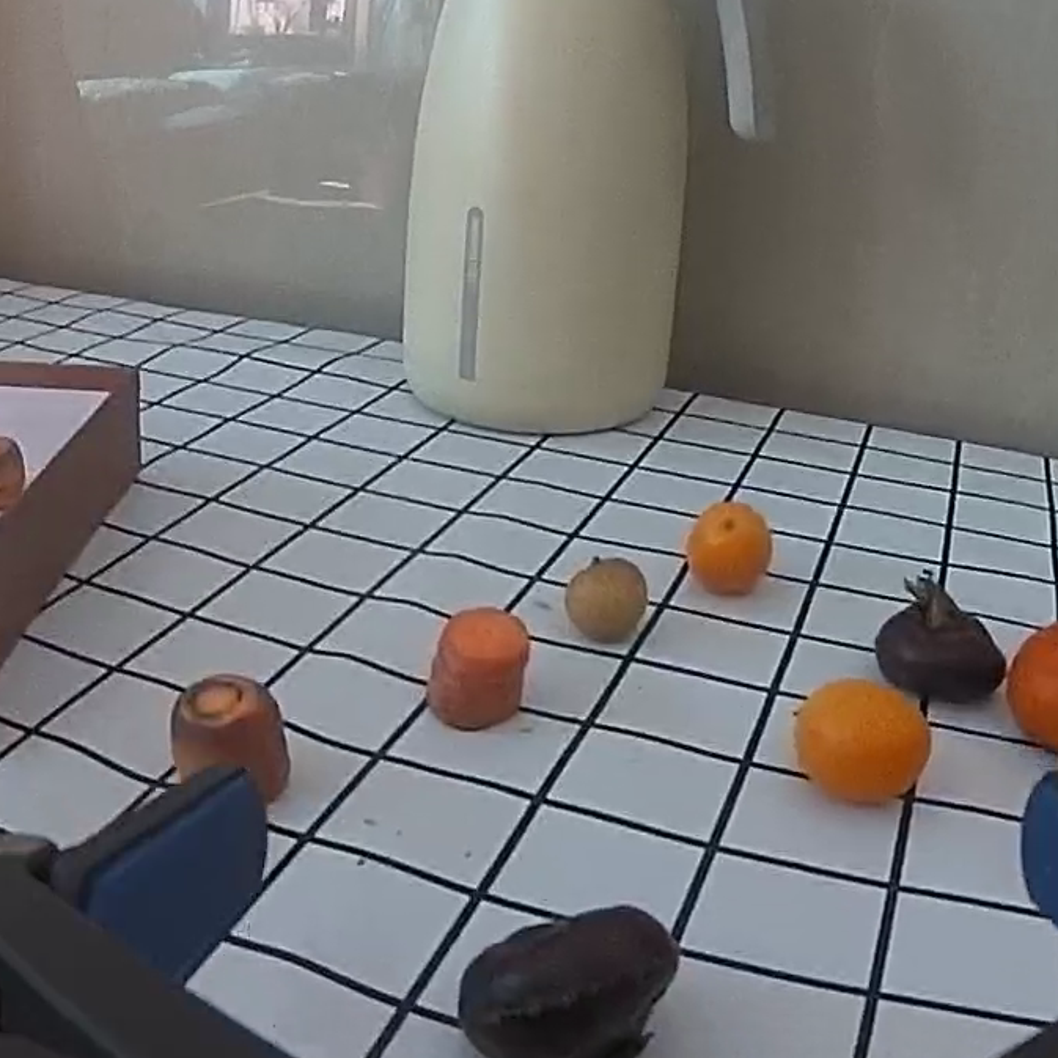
How wide does the hand have to open to take the small orange seen at x=855, y=736 in mm?
=> 37 mm
Of the two, the small orange seen at x=855, y=736 and the cream thermos jug, which is closest to the camera?
=> the small orange
Find the depth of the dark fruit seen at x=568, y=991. I need it in mm.
=> 205 mm
